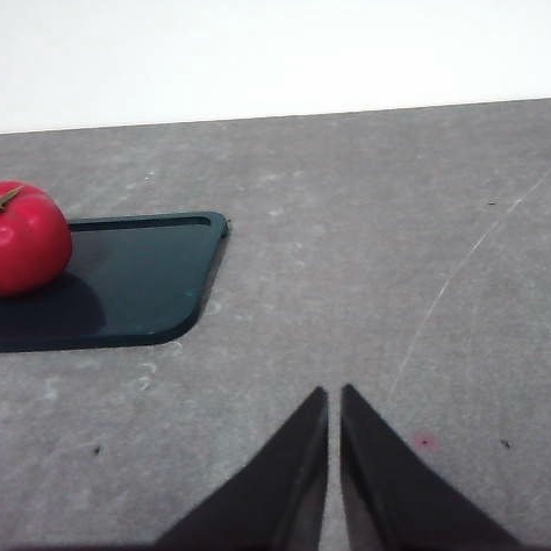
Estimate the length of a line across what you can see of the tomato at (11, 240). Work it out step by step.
Actual size ≈ 8.0 cm
Endpoints: (11, 180), (11, 294)
Size in pixels = 294 − 180 = 114 px
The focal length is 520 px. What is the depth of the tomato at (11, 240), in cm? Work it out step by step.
Distance from the camera = focal length × actual size ÷ size in pixels = 520 × 8.0 ÷ 114 = 36.5 cm
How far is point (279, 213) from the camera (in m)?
0.460
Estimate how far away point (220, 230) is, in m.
0.423
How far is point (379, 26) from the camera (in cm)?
63.7
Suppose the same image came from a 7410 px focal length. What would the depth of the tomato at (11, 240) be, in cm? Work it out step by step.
Distance from the camera = focal length × actual size ÷ size in pixels = 7410 × 8.0 ÷ 114 = 520.0 cm
